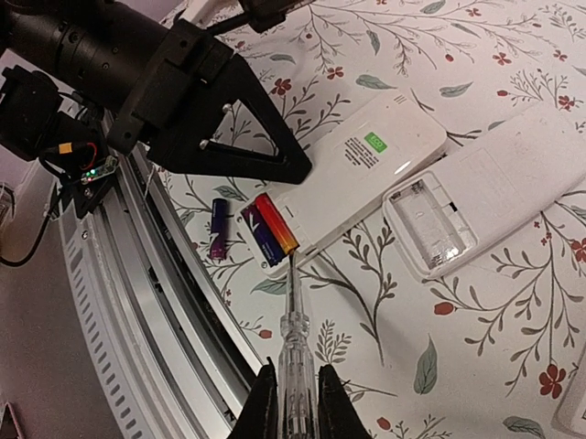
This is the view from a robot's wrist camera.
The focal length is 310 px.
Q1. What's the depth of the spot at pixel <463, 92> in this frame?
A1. 18.0 cm

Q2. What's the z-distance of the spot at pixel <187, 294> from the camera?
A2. 21.3 cm

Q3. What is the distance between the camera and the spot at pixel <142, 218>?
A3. 25.7 cm

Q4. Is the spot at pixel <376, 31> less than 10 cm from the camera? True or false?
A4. False

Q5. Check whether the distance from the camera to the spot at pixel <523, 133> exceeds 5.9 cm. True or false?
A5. True

